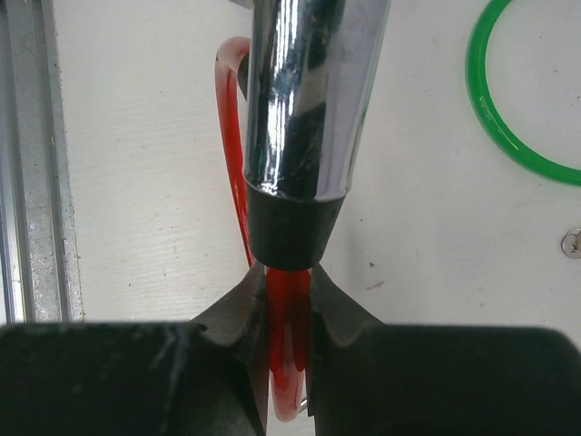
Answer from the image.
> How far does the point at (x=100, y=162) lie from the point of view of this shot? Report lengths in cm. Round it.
~28 centimetres.
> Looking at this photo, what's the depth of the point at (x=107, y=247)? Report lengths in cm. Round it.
~28 centimetres.
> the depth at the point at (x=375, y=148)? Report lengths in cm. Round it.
~28 centimetres.
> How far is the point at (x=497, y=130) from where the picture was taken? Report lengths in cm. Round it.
~27 centimetres.
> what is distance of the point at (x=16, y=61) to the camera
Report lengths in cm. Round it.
~29 centimetres.
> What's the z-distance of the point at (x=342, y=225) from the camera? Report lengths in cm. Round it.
~28 centimetres.
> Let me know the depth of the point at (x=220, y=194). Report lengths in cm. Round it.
~28 centimetres.
